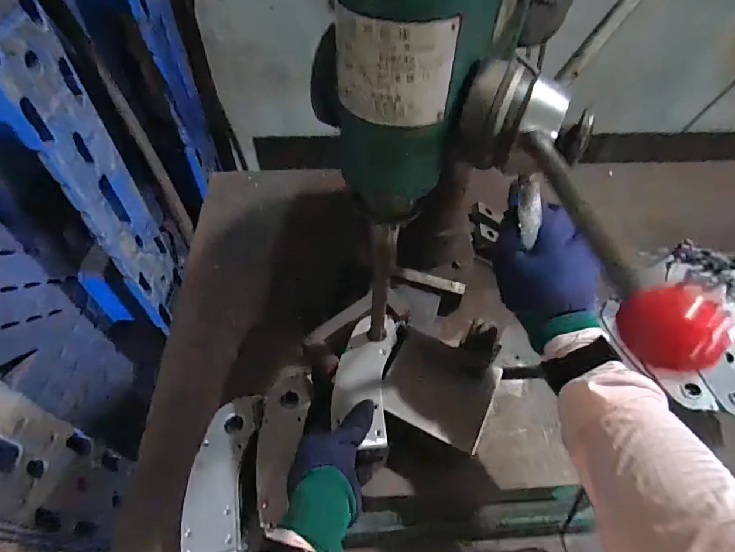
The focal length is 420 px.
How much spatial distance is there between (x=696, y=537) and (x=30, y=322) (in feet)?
3.008

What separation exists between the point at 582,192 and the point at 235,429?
0.973 meters

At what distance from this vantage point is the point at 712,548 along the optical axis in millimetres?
260

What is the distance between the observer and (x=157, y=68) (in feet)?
3.045

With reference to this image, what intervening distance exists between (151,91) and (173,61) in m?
0.085

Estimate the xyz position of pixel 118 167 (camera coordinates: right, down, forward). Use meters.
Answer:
(-0.446, -0.195, 0.762)

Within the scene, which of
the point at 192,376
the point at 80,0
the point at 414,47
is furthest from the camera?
the point at 80,0

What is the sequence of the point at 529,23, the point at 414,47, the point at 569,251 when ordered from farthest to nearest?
1. the point at 529,23
2. the point at 569,251
3. the point at 414,47

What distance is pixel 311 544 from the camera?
372 millimetres

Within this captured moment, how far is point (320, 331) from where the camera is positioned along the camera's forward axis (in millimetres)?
543

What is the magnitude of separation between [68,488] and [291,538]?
0.518 meters

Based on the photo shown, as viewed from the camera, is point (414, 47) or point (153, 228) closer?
point (414, 47)

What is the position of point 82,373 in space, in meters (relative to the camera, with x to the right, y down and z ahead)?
(-0.588, 0.201, 0.882)

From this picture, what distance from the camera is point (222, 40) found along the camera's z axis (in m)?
1.158

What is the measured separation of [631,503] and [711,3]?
147.9 cm

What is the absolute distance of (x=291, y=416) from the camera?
1.813 ft

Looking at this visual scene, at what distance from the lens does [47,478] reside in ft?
2.035

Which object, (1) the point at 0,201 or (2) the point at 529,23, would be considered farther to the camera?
(1) the point at 0,201

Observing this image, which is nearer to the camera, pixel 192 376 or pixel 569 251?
pixel 569 251

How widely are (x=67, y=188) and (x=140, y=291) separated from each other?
27.5cm

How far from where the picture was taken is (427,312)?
0.639 metres

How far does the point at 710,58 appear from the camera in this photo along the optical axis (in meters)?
1.273

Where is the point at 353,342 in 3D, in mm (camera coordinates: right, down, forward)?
(-18, 86, 550)
